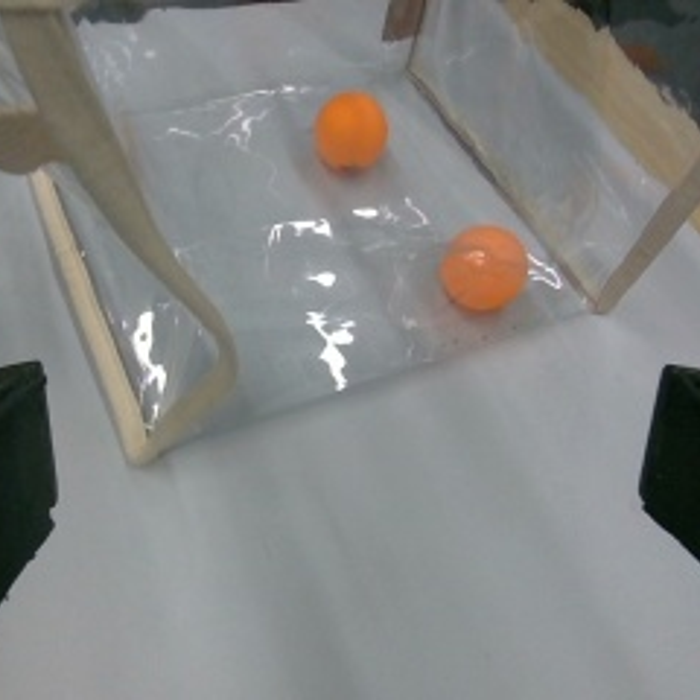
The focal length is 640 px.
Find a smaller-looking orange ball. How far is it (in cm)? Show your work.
Location: (485, 255)
Opposite edges: (441, 268), (526, 268)
Apparent size = 526 − 441 = 85 px
True size ≈ 4.0 cm
Depth = focal length × true size / apparent size = 640 × 4.0 / 85 = 30.1 cm
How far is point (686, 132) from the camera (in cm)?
23.1
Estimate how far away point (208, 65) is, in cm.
37.8
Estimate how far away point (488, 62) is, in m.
0.348
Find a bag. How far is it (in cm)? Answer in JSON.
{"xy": [261, 284], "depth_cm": 31.0}
